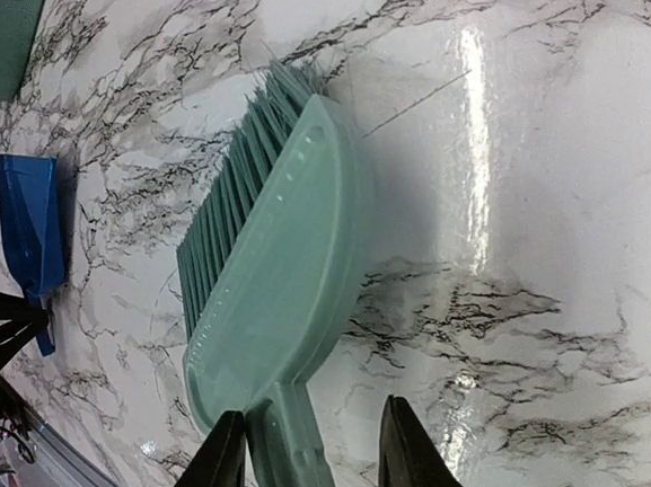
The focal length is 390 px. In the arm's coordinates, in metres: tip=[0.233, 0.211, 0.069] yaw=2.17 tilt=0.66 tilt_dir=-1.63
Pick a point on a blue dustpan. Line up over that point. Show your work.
Blue dustpan: at (26, 177)
Going straight down, the gripper lands at: (298, 427)
Gap right in the picture ≈ -0.295 m
Gap up in the picture ≈ 0.086 m
Picture right, in the arm's axes = (cos(yaw), sin(yaw)) = (cos(2.17), sin(2.17)) = (-0.564, 0.826)
Picture up, in the arm's axes = (-sin(yaw), cos(yaw)) = (-0.826, -0.564)
Move = gap right × picture right + gap up × picture up = -0.295 × (-0.564, 0.826) + 0.086 × (-0.826, -0.564) = (0.095, -0.292) m
Target = tip + move = (0.233, 0.211) + (0.095, -0.292) = (0.328, -0.081) m
Distance to move = √(0.095² + (-0.292)²) = 0.307 m
Lined up already (within 0.02 m)? 0.307 ≥ 0.02, so no
